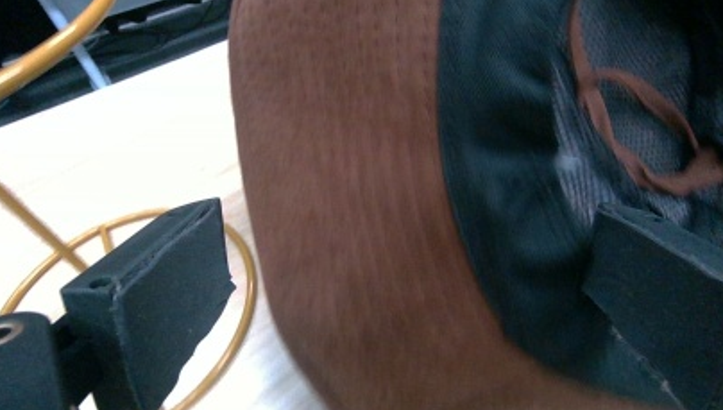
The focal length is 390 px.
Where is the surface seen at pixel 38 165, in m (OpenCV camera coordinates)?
(-0.283, -0.035, 0.343)

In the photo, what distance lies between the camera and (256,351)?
0.227 meters

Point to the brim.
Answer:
(348, 212)

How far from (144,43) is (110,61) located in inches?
6.73

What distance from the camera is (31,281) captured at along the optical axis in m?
0.264

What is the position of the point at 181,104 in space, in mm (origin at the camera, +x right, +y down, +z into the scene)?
(-180, -100, 390)

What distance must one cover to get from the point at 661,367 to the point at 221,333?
21.8 centimetres

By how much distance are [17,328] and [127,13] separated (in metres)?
2.191

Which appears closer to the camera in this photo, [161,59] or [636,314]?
[636,314]

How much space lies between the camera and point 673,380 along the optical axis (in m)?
0.070

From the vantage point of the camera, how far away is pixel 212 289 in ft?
0.289

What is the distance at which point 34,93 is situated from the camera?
1.509 m

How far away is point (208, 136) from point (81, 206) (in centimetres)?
11.4

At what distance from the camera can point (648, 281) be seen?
74mm

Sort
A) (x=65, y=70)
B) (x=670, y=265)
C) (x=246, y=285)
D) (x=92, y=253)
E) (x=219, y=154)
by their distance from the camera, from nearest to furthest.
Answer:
(x=670, y=265) → (x=246, y=285) → (x=92, y=253) → (x=219, y=154) → (x=65, y=70)

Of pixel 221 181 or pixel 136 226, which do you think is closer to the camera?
pixel 136 226

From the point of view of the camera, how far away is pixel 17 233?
296 mm

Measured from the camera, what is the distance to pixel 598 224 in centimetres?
8.7
